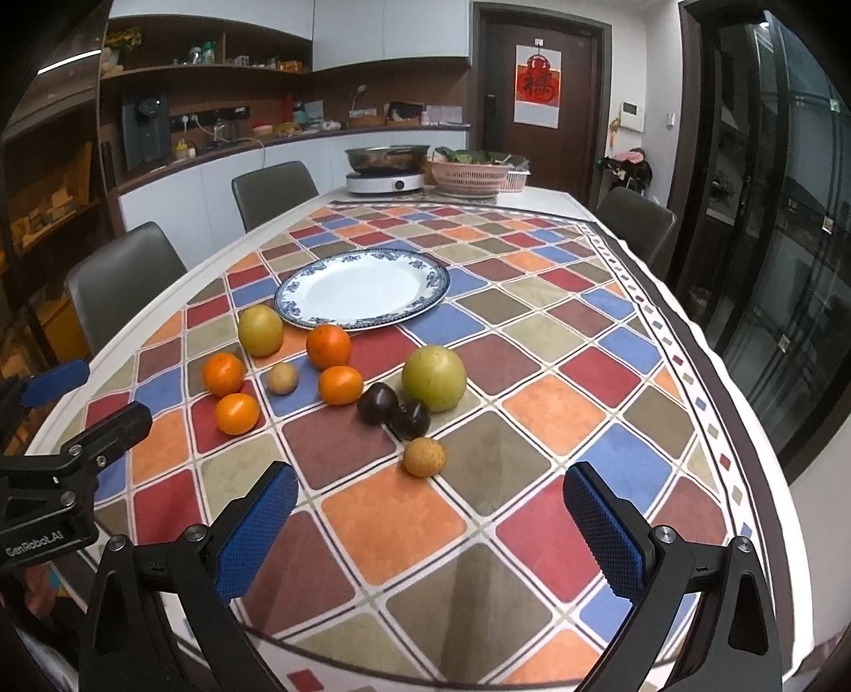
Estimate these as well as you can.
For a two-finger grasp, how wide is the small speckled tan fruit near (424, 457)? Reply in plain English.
Something like 27 mm.
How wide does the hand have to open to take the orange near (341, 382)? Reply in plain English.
I'd estimate 35 mm.
